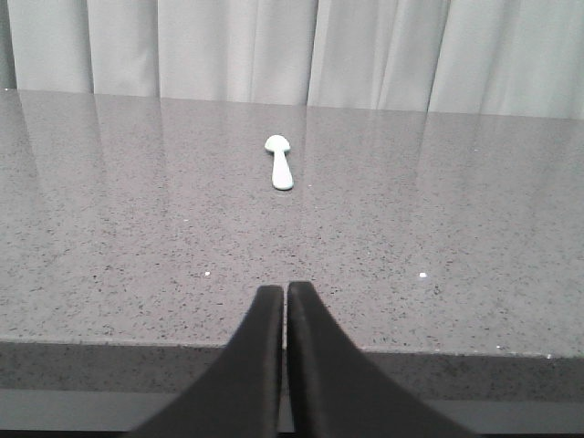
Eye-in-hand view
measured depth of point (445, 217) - 44.2 centimetres.
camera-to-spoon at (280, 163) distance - 52.7 centimetres.
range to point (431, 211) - 45.4 centimetres.
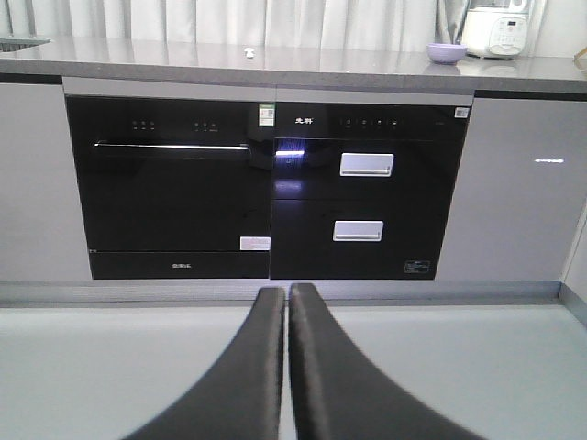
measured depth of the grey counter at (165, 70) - 126.4 centimetres.
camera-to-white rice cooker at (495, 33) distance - 168.9 centimetres.
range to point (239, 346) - 8.9 centimetres.
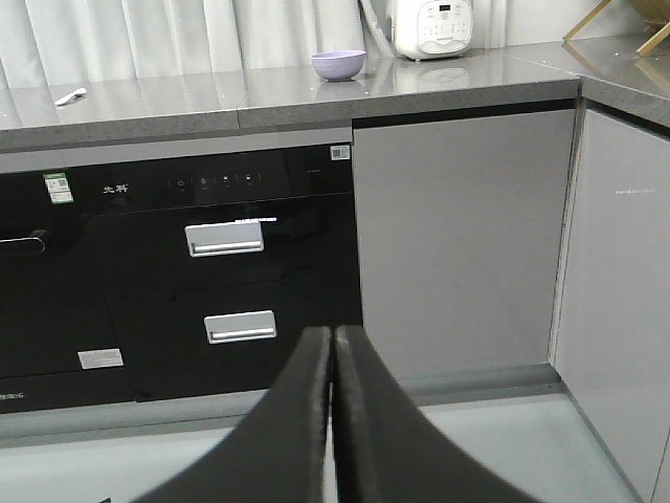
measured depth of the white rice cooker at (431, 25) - 139.2 centimetres.
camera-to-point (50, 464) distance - 133.5 centimetres.
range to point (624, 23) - 159.7 centimetres.
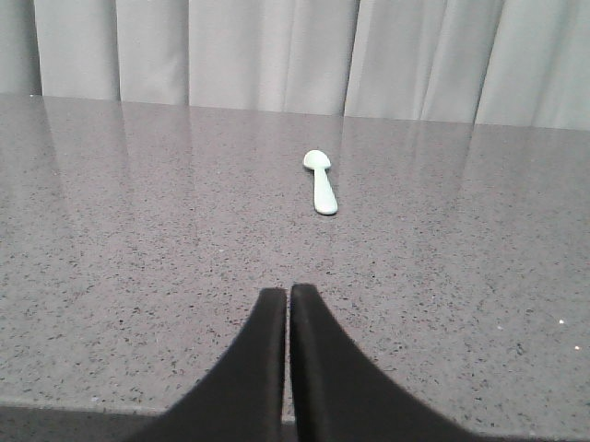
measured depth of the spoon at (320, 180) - 49.5 centimetres.
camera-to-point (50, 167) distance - 51.3 centimetres.
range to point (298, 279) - 33.6 centimetres.
